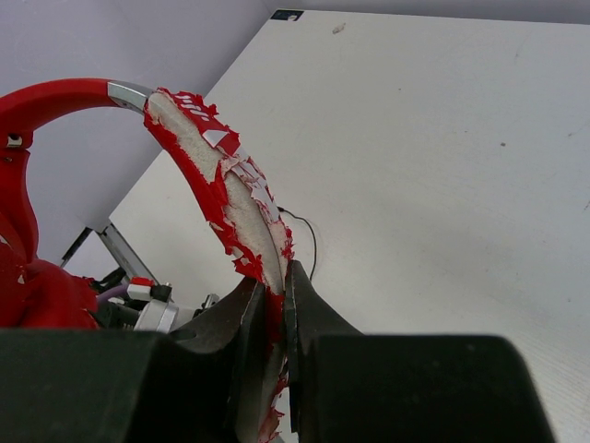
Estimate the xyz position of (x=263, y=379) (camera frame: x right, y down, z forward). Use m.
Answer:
(-0.010, 0.047, 0.112)

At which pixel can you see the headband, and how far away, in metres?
(198,157), 0.112 metres

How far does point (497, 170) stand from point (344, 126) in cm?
26.7

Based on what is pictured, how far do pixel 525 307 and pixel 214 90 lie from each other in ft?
2.715

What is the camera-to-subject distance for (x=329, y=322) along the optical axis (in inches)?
3.34

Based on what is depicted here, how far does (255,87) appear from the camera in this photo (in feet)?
2.746

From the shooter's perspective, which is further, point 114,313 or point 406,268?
point 406,268

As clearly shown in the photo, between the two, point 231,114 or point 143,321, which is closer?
point 143,321

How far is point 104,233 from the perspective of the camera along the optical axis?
894 millimetres

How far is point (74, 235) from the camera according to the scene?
0.888 meters

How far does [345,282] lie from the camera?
507 millimetres

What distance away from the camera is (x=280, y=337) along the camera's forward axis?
11.4 cm

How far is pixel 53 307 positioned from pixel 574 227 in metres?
0.487

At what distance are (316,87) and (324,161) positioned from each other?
19.5 cm

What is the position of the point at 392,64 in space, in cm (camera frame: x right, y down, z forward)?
(17.7, -29.7, 65.4)

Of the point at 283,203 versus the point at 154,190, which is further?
the point at 154,190

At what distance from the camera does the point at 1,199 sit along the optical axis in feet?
0.464

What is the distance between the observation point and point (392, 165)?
0.556 metres
